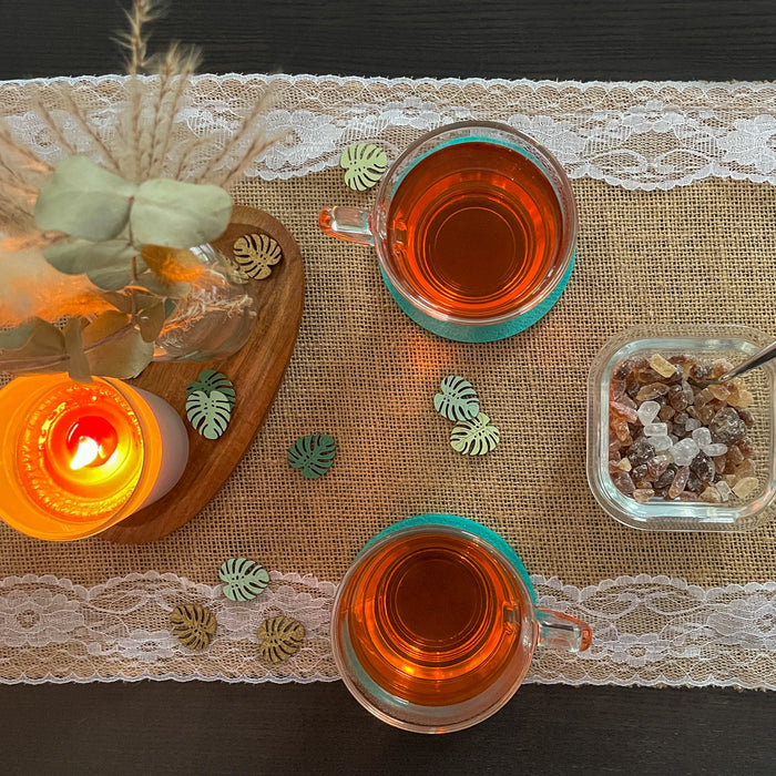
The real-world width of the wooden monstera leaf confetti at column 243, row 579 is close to 2.6cm.
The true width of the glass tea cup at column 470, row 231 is 10.8cm.
